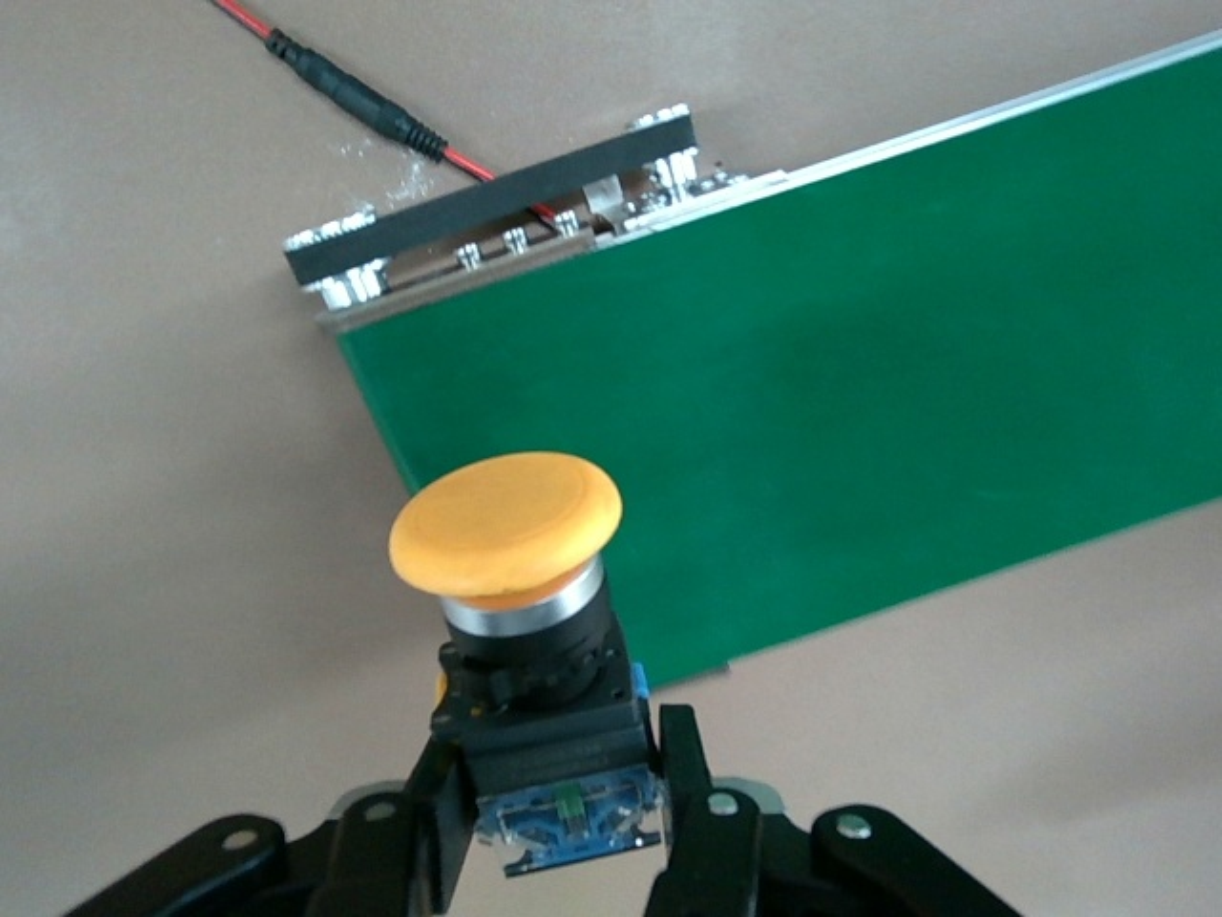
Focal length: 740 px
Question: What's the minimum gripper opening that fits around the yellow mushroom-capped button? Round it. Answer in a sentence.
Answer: It's about 4 centimeters across.

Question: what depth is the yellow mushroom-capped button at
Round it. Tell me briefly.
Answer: 12 centimeters or so.

